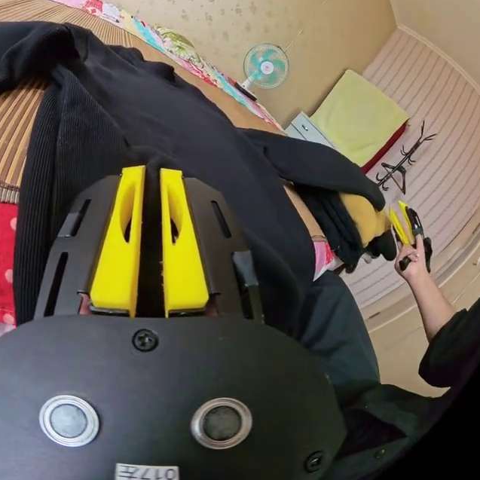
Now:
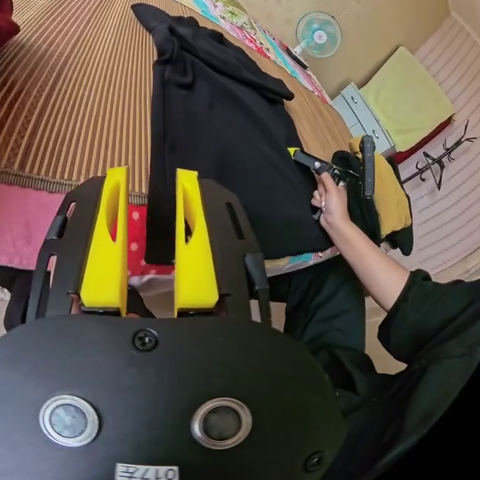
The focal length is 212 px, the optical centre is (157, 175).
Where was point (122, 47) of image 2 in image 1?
hidden
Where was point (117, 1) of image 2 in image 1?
[54, 18]
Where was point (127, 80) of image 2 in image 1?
hidden
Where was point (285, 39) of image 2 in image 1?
[233, 75]
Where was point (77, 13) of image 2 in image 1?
[5, 18]
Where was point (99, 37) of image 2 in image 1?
hidden
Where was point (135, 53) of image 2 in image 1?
hidden
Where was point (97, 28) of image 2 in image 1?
hidden
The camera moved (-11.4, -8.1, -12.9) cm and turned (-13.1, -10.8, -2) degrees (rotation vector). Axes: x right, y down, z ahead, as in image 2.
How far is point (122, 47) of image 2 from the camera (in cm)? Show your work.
Match in image 1: hidden, so can't triangulate
Depth ~ 51.0 cm
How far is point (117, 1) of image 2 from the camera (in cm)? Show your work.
Match in image 1: (54, 18)
Lens distortion: too large to triangulate
Depth ~ 67.0 cm
